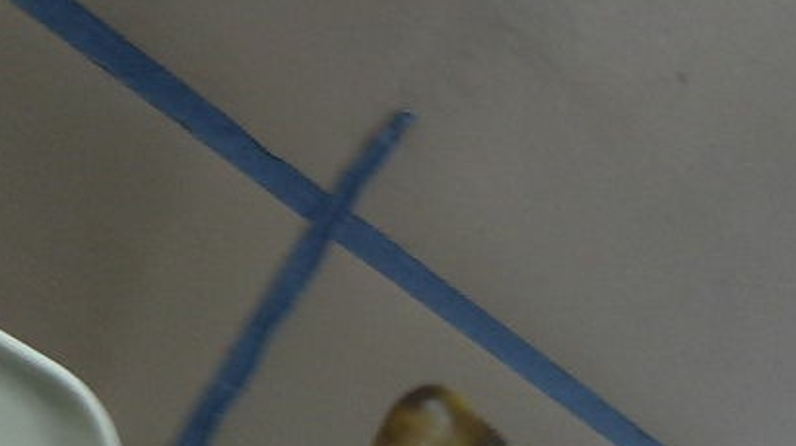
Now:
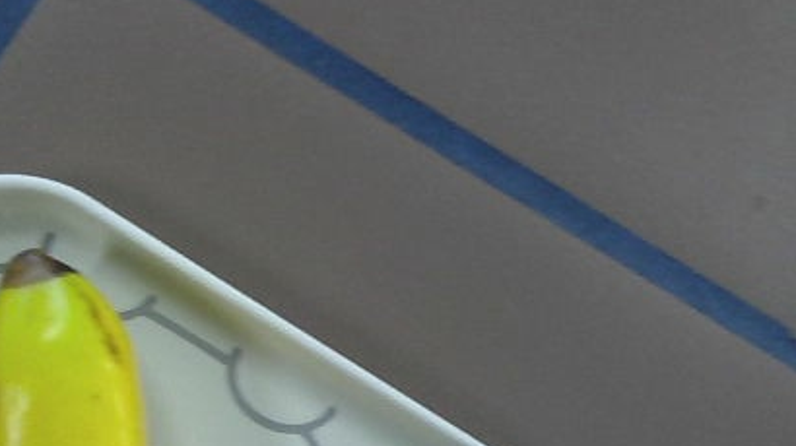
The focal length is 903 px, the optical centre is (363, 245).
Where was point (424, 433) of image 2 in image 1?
out of view
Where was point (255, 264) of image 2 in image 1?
out of view
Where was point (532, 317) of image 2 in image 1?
out of view
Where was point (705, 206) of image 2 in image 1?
out of view
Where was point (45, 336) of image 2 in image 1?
out of view
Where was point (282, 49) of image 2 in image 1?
out of view
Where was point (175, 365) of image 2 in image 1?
out of view
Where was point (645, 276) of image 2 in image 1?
out of view
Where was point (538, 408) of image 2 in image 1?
out of view
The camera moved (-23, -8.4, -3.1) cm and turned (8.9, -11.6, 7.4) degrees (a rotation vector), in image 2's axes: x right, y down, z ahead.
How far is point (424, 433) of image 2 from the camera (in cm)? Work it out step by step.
Same point in image 1: out of view, so can't triangulate
Estimated depth ≈ 23.3 cm
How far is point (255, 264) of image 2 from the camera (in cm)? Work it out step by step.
Same point in image 1: out of view, so can't triangulate
Estimated depth ≈ 23.3 cm
